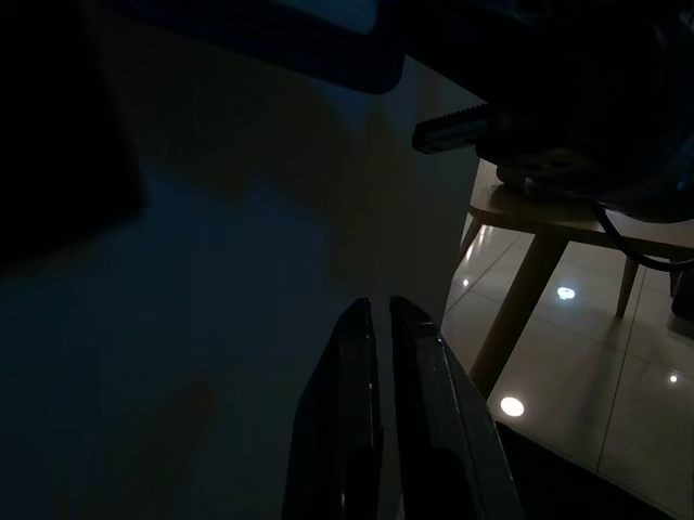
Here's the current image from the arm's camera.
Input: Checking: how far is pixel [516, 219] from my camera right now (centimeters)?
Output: 63.7 cm
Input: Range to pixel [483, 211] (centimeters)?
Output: 64.8 cm
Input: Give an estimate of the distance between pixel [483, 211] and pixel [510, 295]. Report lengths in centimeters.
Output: 17.5 cm
